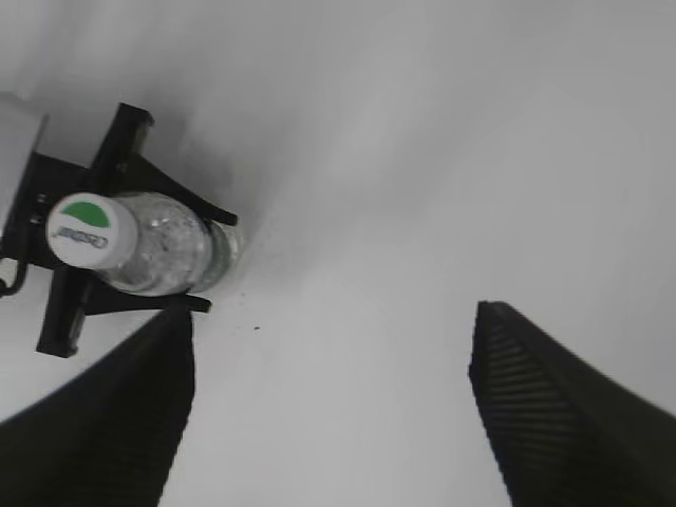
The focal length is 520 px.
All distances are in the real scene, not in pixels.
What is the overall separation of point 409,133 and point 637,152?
16.9 centimetres

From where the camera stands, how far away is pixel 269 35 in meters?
0.40

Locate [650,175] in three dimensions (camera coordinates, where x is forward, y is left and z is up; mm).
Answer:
(387, -229, 43)

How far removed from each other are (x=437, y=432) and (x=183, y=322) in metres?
0.32

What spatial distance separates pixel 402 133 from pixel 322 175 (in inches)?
2.71

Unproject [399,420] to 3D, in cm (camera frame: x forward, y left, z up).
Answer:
(38.6, -4.4, -13.8)

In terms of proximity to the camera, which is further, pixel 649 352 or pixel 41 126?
pixel 649 352

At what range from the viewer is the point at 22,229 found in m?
0.29

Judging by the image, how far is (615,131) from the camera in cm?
38.8

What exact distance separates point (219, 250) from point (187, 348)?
22.9cm

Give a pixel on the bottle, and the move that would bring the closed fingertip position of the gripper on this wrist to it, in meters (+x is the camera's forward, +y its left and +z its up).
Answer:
(174, 247), offset (0.146, 0.084, 0.019)

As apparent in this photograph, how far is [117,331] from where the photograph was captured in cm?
39.4

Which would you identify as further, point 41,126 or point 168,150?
point 168,150

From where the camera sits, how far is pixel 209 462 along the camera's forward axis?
15.33 inches

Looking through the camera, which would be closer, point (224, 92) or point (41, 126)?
point (41, 126)

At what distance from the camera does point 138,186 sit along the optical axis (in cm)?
31.7

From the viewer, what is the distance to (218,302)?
0.39 meters

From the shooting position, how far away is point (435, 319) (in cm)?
38.8
